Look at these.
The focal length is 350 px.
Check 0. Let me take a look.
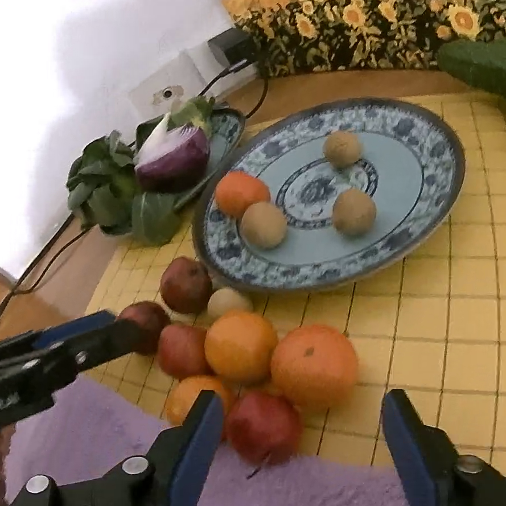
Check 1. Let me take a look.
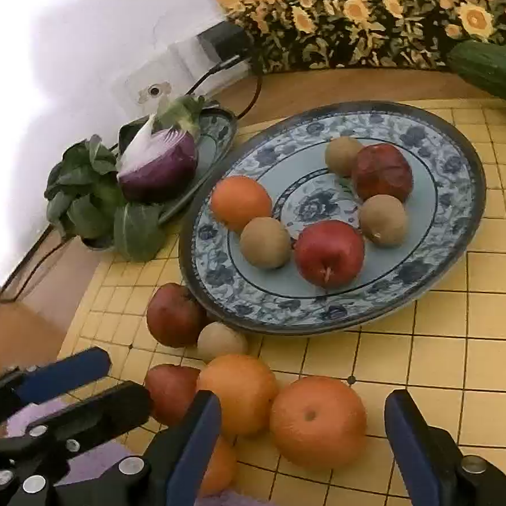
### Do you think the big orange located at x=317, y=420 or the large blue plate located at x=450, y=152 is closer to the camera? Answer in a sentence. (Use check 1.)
In the depth comparison of the big orange located at x=317, y=420 and the large blue plate located at x=450, y=152, the closer one is the big orange.

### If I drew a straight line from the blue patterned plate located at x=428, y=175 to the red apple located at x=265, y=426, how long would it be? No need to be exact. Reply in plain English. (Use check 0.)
Straight-line distance, the blue patterned plate located at x=428, y=175 to the red apple located at x=265, y=426: 16 centimetres.

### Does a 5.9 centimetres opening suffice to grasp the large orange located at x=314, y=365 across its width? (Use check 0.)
yes

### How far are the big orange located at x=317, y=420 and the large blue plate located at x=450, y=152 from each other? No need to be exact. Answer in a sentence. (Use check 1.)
The segment joining the big orange located at x=317, y=420 and the large blue plate located at x=450, y=152 has a length of 16 centimetres.

